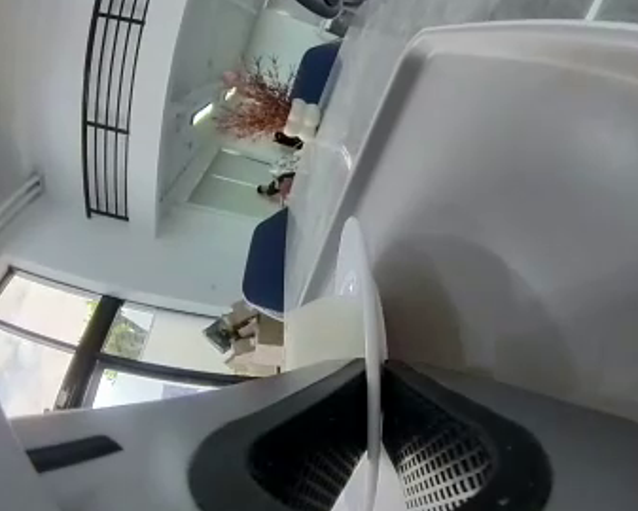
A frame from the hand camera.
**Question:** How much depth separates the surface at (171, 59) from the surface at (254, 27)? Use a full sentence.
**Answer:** Compared with the surface at (171, 59), the surface at (254, 27) is farther from the lens by 153.4 cm.

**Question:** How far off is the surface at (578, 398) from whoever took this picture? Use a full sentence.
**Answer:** From the lens, the surface at (578, 398) is about 5.9 cm away.

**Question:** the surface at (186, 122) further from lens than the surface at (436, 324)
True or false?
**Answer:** True

